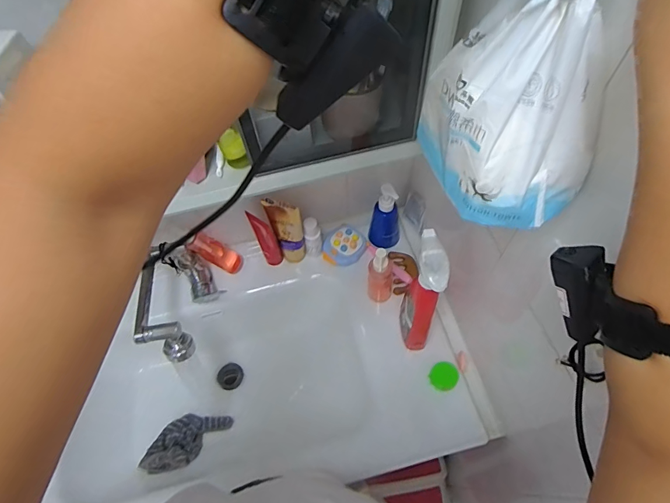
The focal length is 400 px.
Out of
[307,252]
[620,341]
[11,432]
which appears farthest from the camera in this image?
[307,252]

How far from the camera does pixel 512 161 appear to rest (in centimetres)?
32.6

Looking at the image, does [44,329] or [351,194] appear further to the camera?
[351,194]

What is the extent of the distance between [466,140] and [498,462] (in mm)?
1132

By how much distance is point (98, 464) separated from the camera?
2.400ft

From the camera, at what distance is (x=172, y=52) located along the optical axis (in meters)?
0.151

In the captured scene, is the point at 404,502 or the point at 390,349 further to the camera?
the point at 404,502

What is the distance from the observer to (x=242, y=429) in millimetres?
809

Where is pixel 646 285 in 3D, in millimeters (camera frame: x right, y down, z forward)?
(180, 20, 230)

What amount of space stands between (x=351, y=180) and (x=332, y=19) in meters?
0.665

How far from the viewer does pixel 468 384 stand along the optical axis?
0.713m

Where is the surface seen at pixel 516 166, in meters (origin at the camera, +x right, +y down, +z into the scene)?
(0.149, -0.070, 0.327)

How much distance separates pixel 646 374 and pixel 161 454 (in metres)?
0.790

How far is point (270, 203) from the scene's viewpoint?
28.32 inches

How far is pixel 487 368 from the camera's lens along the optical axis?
2.465ft

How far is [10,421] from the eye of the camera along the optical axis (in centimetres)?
15.5

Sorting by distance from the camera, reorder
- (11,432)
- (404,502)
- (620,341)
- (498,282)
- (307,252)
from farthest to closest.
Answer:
1. (404,502)
2. (307,252)
3. (498,282)
4. (620,341)
5. (11,432)

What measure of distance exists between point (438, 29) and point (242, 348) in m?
0.699

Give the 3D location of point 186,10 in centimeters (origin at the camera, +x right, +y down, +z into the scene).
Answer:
(-5.5, -9.0, 14.9)

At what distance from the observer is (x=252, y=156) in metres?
0.539

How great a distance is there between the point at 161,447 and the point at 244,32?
83.3cm

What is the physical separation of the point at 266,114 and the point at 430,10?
23.1 centimetres

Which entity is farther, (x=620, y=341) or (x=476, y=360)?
(x=476, y=360)
